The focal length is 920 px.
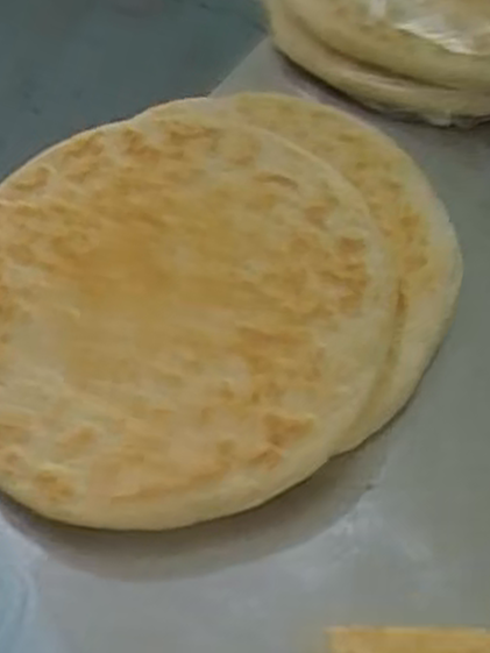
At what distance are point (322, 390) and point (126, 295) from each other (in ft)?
0.397

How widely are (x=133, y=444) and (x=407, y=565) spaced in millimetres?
152

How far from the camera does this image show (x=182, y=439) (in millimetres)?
478

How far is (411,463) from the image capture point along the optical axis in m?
0.500

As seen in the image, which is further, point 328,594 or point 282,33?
point 282,33

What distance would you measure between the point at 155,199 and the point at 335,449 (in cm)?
17.9

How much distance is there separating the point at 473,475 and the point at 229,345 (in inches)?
5.69

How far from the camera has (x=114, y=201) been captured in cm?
54.4

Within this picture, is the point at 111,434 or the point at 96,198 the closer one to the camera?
the point at 111,434

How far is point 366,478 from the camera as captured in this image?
50.0 centimetres

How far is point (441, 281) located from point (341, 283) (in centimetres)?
6.0

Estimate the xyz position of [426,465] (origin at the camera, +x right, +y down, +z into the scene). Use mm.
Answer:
(96, 72, 500)

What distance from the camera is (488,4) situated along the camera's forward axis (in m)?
0.573

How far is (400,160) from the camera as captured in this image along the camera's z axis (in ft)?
1.812

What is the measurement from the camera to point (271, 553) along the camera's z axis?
49.7 cm

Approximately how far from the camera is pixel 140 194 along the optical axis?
544mm

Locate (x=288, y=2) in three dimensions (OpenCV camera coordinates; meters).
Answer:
(0.029, -0.217, 0.602)

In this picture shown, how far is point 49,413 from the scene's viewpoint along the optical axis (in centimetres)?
48.9

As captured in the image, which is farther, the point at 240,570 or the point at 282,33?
the point at 282,33

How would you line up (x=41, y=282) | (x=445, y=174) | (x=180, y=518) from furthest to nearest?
1. (x=445, y=174)
2. (x=41, y=282)
3. (x=180, y=518)

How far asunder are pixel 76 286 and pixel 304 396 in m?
0.143

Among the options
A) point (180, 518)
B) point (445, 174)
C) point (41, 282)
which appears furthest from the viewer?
point (445, 174)

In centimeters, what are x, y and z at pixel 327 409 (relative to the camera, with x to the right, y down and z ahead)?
(4.3, 4.2, 48.5)
